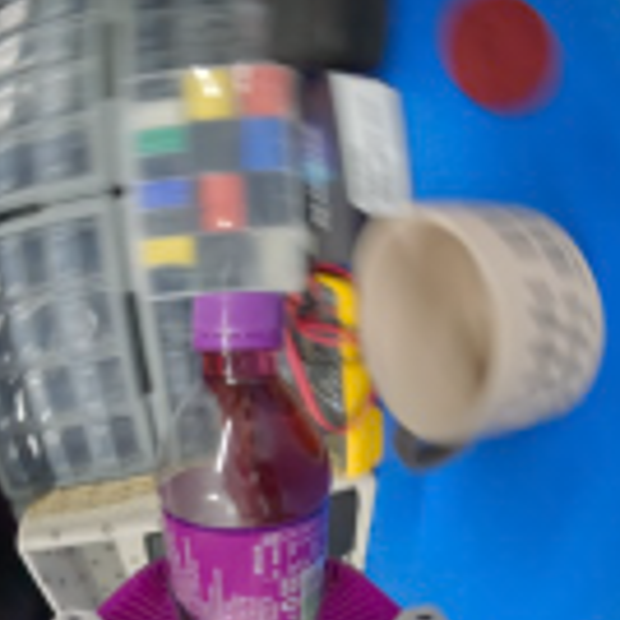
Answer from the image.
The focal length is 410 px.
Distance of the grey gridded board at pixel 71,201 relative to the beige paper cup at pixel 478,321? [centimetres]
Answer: About 32.4 cm apart.
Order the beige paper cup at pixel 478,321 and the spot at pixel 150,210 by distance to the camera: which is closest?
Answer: The beige paper cup at pixel 478,321, by the look of it.
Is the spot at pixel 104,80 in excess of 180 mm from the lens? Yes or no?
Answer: Yes.
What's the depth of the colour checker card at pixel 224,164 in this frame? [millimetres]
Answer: I'd estimate 299 mm.
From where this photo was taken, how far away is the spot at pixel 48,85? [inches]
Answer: The camera is 10.6 in from the spot at pixel 48,85.
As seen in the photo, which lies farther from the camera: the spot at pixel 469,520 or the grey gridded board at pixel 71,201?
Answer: I think the grey gridded board at pixel 71,201.
